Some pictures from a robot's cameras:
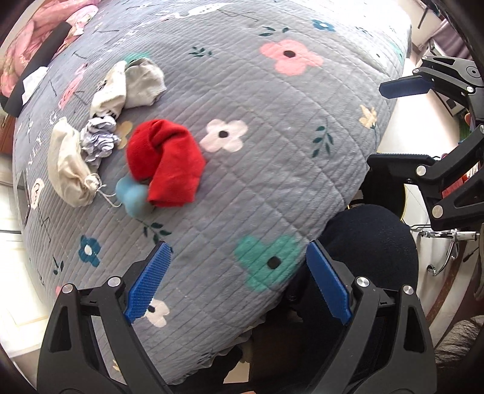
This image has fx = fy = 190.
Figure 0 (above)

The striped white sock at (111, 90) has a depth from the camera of 18 cm.
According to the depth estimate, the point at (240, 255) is 19 cm from the camera.
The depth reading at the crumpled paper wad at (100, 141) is 19 cm.
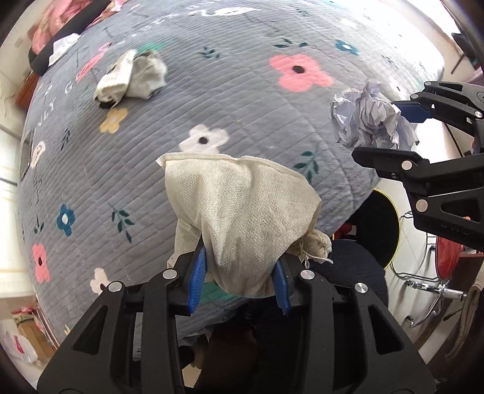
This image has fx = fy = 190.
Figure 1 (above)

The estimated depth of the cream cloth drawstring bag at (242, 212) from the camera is 11 cm.
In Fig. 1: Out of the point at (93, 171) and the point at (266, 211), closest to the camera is the point at (266, 211).
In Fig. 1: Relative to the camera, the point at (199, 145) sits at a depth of 21 cm.
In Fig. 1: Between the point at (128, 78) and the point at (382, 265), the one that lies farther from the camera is the point at (382, 265).
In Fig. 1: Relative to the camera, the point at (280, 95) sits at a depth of 21 cm.
